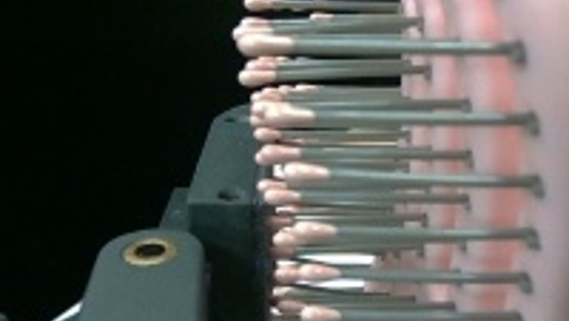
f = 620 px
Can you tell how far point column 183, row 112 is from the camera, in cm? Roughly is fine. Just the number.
131
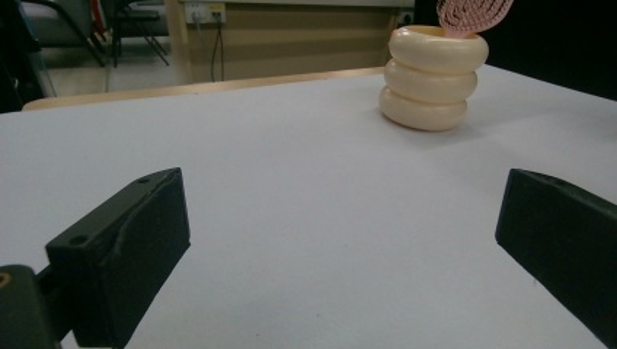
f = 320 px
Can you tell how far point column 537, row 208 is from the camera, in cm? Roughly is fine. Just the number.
9
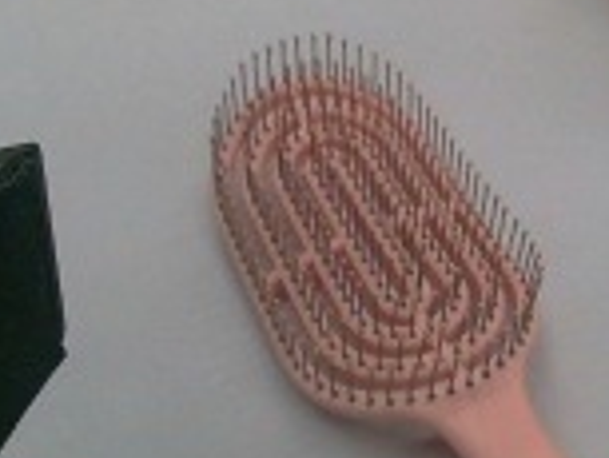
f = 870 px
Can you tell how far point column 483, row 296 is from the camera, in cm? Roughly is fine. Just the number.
24
